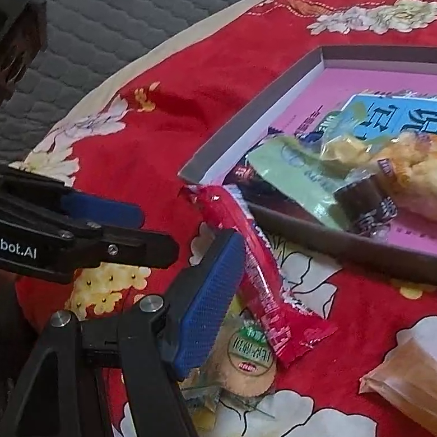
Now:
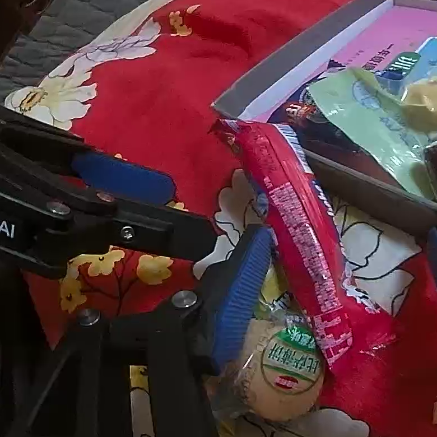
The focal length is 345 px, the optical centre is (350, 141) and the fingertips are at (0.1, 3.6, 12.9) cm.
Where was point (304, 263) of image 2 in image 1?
[250, 280]
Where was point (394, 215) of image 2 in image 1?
[319, 244]
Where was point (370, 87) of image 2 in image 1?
[295, 149]
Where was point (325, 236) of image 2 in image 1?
[264, 261]
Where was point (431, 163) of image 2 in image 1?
[340, 203]
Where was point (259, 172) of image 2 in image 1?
[215, 221]
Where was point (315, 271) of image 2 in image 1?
[258, 285]
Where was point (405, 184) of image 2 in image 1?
[324, 220]
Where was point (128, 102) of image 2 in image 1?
[108, 173]
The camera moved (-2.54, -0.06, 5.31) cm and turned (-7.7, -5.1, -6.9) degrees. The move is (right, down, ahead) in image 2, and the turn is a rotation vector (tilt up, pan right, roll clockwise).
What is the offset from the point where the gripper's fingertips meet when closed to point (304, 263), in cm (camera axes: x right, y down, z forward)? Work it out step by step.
Same point in image 1: (250, 280)
Lens distortion: too large to triangulate
Depth by eye ≈ 11.4 cm
Right of the camera ≈ -1.6 cm
Down from the camera ≈ 4.2 cm
From the fingertips = (right, down, depth) − fingertips = (-1.6, 4.2, 11.4) − (0.1, 3.6, 12.9) = (-1.7, 0.6, -1.5) cm
If I closed now, would that point be between the fingertips? yes
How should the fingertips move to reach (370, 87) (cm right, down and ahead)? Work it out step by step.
Same point in image 1: (295, 149)
Lens distortion: small
Corrected for the turn = (295, 149) rotated by (7.7, 5.1, 6.9) degrees = (328, 98)
Disparity in x = 328 − 370 = -42 px
Pixels from centre = 328 − 350 = -22 px
Depth = (focal length × move right − pixels from centre × move ahead) / disparity = (345 × (-2.54) − (-22) × 5.31) / (-42) = (-876.3 − (-116.82)) / (-42) = -759.48 / (-42) = 18.1 cm
Right of the camera = (x − centre x) × depth / focal length = (370 − 350) × 18.1 / 345 = 1.0 cm
Down from the camera = (y − centre y) × depth / focal length = (87 − 141) × 18.1 / 345 = -2.8 cm
From the fingertips = (right, down, depth) − fingertips = (1.0, -2.8, 18.1) − (0.1, 3.6, 12.9) = (0.9, -6.4, 5.2) cm
If I closed now, would that point be between the fingertips? no
